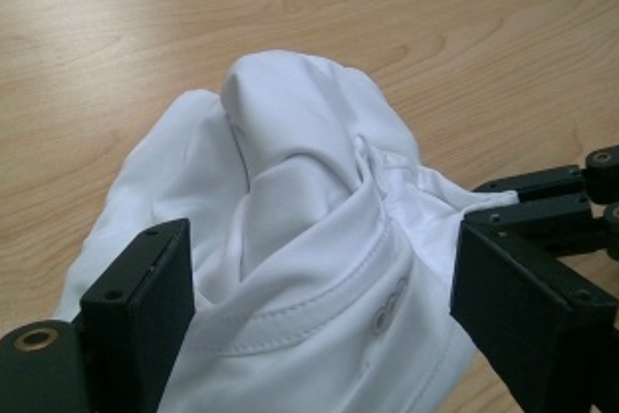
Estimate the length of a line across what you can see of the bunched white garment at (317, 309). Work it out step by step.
Physical size ≈ 12.7 cm
Edges: (106, 204), (458, 380)
Size in pixels = √((458 − 106)² + (380 − 204)²) = 394 px
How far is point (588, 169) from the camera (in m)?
0.162
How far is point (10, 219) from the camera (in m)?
0.154
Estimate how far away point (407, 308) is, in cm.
11.2
